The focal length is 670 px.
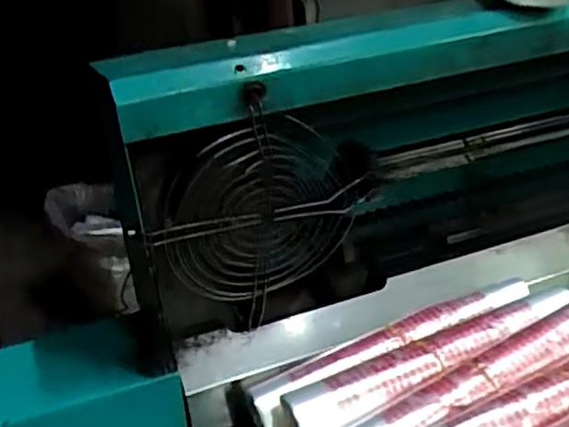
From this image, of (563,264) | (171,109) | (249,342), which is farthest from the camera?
(563,264)

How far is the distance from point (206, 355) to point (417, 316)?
206 millimetres

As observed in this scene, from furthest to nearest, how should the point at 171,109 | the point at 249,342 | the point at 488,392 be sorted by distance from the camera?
the point at 249,342 → the point at 488,392 → the point at 171,109

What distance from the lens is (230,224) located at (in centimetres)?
54.3

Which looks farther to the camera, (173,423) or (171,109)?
(173,423)

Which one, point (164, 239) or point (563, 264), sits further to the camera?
point (563, 264)

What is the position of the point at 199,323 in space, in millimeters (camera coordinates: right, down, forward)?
(-80, 105, 634)

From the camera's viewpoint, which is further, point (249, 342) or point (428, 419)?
point (249, 342)

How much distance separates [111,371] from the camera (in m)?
0.587

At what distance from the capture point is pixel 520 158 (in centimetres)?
68.9

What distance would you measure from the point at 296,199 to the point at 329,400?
16.9 cm

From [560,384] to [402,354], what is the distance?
0.126m

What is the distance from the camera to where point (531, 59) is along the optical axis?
2.009 ft

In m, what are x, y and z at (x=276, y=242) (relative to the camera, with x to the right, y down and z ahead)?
(-0.007, 0.025, 0.578)

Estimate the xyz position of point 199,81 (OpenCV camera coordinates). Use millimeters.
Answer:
(-65, -99, 505)

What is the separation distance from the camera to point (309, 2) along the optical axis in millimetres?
1378

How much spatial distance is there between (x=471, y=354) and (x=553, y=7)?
30.9 centimetres

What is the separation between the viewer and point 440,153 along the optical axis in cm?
63.3

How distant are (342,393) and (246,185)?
191 millimetres

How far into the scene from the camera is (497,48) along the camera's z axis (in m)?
0.587

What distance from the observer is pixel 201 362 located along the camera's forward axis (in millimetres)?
609

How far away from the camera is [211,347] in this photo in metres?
0.616

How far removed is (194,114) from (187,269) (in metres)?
0.136
